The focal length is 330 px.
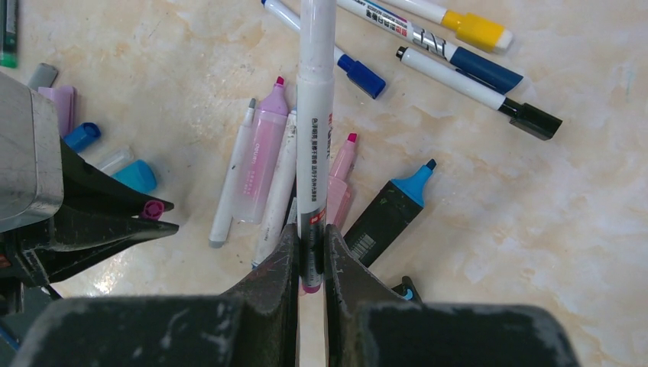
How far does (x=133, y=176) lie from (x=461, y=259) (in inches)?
9.57

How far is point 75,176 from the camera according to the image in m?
0.166

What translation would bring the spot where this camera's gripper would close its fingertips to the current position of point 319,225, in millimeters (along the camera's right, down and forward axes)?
(2, -6, -30)

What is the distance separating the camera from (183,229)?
0.258 meters

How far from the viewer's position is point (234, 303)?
1.35 inches

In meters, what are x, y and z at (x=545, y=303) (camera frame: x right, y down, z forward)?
(0.139, 0.074, 0.205)

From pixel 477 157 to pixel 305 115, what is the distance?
156mm

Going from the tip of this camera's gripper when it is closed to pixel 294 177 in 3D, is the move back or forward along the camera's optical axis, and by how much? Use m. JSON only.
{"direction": "forward", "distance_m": 0.079}

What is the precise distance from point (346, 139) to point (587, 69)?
0.149m

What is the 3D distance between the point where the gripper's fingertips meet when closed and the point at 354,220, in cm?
8.3

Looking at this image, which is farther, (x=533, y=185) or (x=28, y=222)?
(x=533, y=185)

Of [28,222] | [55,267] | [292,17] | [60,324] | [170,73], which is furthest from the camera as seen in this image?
[170,73]

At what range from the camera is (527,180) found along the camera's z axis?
0.204 metres

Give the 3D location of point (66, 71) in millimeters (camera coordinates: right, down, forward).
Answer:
(-216, -96, 274)

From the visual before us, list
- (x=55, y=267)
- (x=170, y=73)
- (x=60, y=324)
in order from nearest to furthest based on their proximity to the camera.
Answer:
(x=60, y=324) → (x=55, y=267) → (x=170, y=73)

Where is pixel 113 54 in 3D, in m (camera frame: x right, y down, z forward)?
(-0.170, -0.105, 0.263)

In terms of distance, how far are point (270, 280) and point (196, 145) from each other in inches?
7.66

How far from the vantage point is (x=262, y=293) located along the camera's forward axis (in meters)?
0.074

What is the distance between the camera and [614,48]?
190 millimetres

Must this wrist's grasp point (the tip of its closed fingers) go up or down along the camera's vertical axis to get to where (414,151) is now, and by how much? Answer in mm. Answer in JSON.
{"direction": "up", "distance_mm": 43}

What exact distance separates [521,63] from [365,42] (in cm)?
9.8

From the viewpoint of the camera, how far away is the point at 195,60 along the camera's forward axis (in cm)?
24.7

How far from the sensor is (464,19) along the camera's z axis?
0.196 m

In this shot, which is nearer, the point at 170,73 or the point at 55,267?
the point at 55,267

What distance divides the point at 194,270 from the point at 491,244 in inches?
8.51

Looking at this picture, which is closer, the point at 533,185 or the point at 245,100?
the point at 533,185

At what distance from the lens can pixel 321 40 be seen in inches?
3.30
